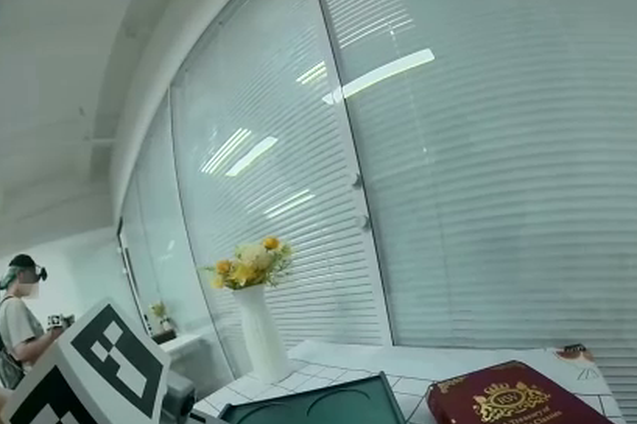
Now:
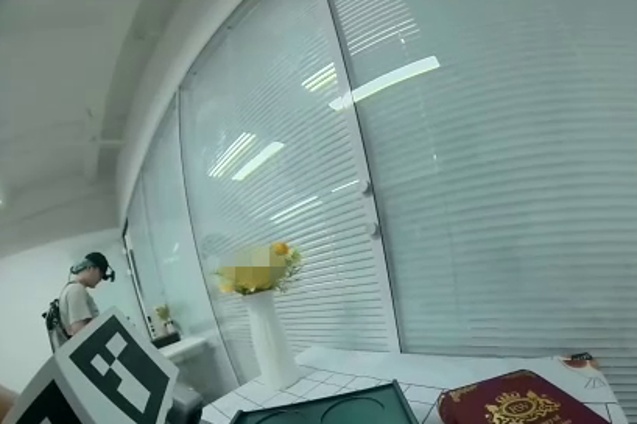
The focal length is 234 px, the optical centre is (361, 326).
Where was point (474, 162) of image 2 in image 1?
[464, 153]
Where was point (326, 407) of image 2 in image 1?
[313, 399]
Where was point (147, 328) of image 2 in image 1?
[143, 325]
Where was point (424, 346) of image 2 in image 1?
[416, 339]
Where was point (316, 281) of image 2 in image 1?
[309, 275]
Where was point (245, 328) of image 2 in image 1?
[237, 323]
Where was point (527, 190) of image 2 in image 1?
[518, 181]
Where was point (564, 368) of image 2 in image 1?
[556, 359]
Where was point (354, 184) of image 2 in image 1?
[344, 177]
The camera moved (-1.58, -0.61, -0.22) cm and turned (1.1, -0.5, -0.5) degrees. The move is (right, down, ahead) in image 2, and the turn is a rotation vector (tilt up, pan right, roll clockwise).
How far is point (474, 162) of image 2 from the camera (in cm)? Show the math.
In image 1: (464, 153)
Lens distortion: too large to triangulate
Depth by eye ~ 41.2 cm
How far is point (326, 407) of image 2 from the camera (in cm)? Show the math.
In image 1: (313, 399)
Lens distortion: small
With the camera's turn undone = (313, 399) rotated by (-1.1, 0.5, 0.5) degrees = (314, 403)
Disparity in x = 314 - 326 = -12 px
Pixels from centre = 314 - 361 = -47 px
Depth = (focal length * move right - pixels from centre * move ahead) / disparity = (234 * (-1.58) - (-47) * (-0.22)) / (-12) = (-369.72 - 10.34) / (-12) = -380.06 / (-12) = 31.7 cm
